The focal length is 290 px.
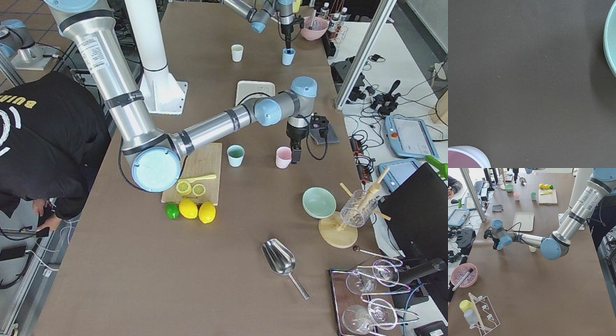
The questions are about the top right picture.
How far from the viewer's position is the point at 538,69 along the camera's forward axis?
0.34 metres

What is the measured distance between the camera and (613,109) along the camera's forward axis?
13.36 inches

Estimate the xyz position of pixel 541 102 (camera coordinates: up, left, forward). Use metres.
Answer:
(-0.021, -0.011, 0.338)

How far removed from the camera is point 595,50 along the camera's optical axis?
343mm

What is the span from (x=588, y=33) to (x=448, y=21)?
0.16 m

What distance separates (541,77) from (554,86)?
1.8cm

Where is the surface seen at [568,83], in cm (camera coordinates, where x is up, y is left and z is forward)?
(0.1, -4.3, 34.0)

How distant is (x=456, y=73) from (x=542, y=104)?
103 millimetres

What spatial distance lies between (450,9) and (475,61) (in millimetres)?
68

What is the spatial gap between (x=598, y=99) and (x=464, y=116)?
15.3cm

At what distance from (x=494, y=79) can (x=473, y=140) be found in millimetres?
72

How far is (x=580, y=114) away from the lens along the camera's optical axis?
0.34m

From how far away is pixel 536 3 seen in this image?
0.34 metres

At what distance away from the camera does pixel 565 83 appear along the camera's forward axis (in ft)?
1.12

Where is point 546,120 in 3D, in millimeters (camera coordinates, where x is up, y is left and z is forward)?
(-42, -16, 337)

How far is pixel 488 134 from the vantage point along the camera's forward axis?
335 mm

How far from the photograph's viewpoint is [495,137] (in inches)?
13.21

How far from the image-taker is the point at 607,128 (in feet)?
1.11
